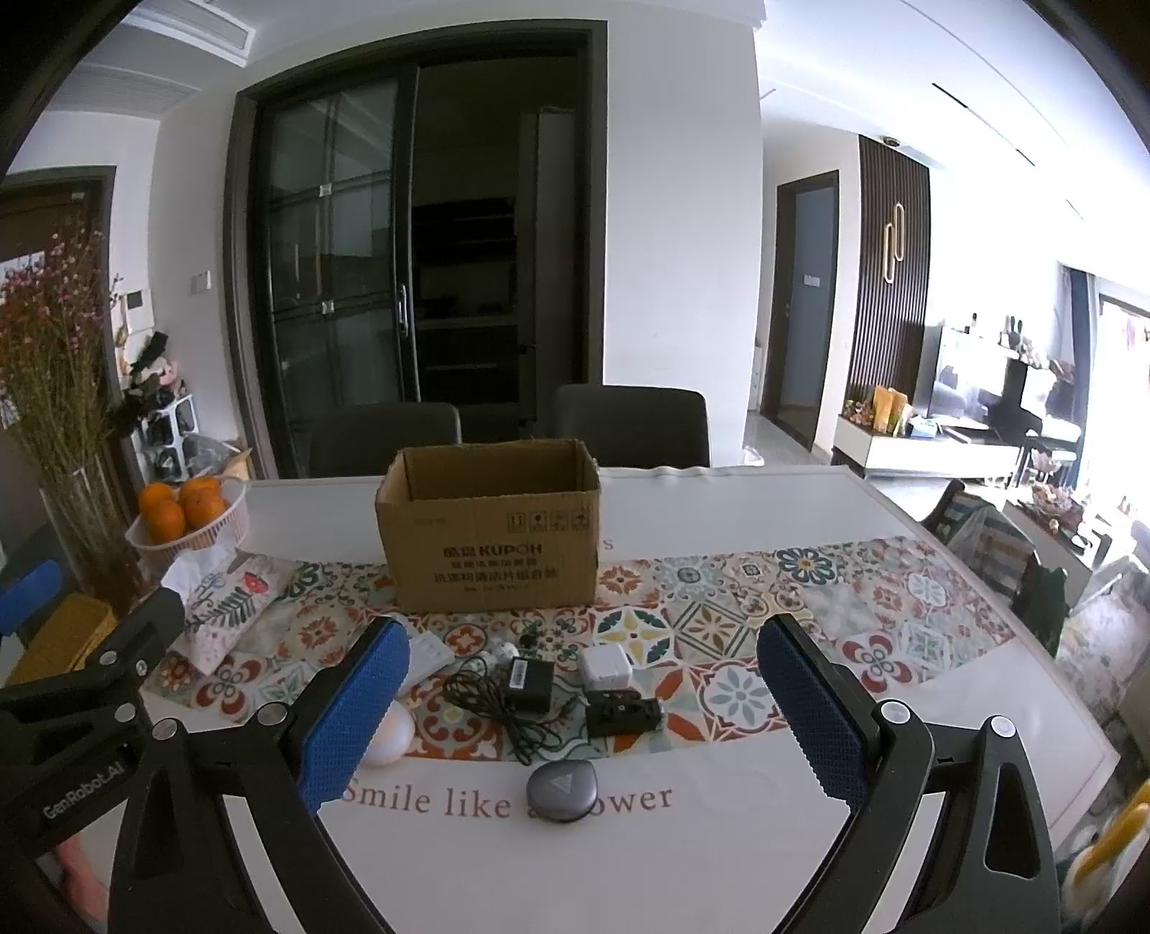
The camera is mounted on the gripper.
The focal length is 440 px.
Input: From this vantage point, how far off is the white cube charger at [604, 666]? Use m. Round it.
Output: Approx. 0.39 m.
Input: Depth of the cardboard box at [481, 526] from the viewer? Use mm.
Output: Approx. 432 mm.
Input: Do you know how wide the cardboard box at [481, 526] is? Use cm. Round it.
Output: Approx. 22 cm.
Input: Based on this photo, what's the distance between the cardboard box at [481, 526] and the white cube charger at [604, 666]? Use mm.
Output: Approx. 181 mm.
